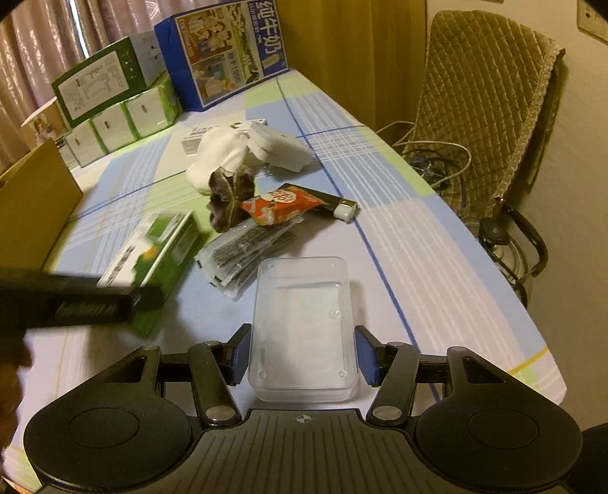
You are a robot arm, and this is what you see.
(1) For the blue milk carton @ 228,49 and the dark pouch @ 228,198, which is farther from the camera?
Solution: the blue milk carton
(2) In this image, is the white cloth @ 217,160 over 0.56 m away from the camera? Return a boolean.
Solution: false
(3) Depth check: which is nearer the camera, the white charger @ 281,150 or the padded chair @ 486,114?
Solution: the white charger
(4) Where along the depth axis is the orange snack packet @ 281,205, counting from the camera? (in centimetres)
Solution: 20.9 cm
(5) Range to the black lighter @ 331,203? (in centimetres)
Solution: 25.0 cm
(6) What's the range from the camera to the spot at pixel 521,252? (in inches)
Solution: 14.9 in
